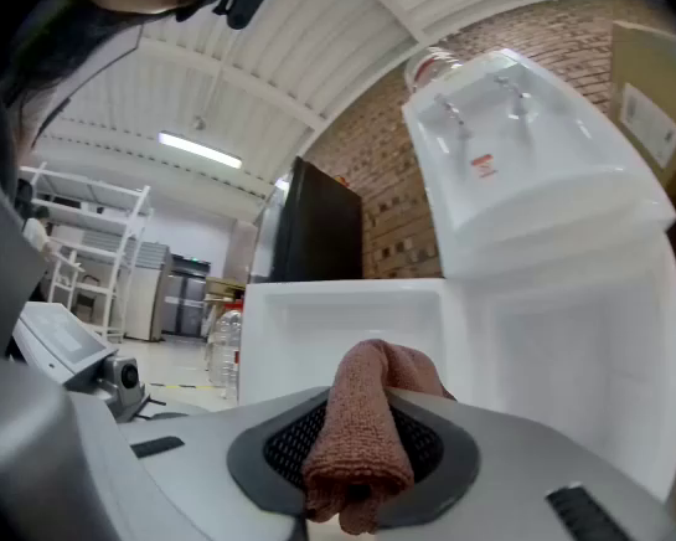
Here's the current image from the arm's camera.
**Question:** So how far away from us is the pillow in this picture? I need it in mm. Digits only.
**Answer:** not visible

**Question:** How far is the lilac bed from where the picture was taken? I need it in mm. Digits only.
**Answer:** no lilac bed visible

**Question:** What's the z-distance of the point at <235, 133> from the camera? I need it in mm. Digits only.
**Answer:** 2343

**Question:** Locate the cloth with one point.
**Answer:** <361, 447>

**Question:** How much distance lies between the point at <429, 139> and the point at <473, 185>, point to point? I need it in mm. Digits only.
**Answer:** 132

